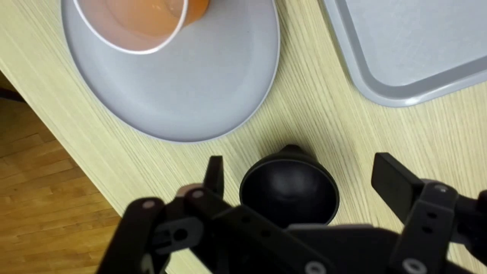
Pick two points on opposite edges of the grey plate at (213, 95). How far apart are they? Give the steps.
Physical size ≈ 25.9 cm
Opposite edges: (78, 71), (276, 71)
Size in pixels = 276 − 78 = 198 px
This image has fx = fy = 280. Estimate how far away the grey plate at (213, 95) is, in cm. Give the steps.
Depth = focal length × physical size ÷ size in pixels = 280 × 25.9 ÷ 198 = 36.6 cm
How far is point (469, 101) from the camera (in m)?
0.309
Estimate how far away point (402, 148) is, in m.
0.347
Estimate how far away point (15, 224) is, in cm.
176.2
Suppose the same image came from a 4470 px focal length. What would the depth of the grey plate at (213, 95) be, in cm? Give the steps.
Depth = focal length × physical size ÷ size in pixels = 4470 × 25.9 ÷ 198 = 584.7 cm
